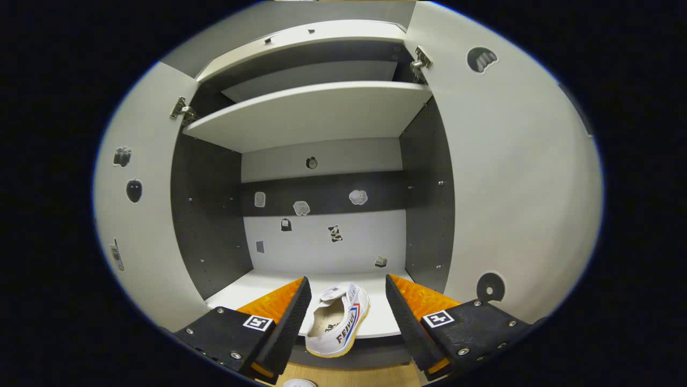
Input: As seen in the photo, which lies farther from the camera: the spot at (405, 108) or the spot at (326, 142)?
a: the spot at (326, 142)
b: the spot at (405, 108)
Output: a
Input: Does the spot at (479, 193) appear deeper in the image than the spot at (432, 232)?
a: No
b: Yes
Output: a
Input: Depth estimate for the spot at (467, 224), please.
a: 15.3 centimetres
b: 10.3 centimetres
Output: a
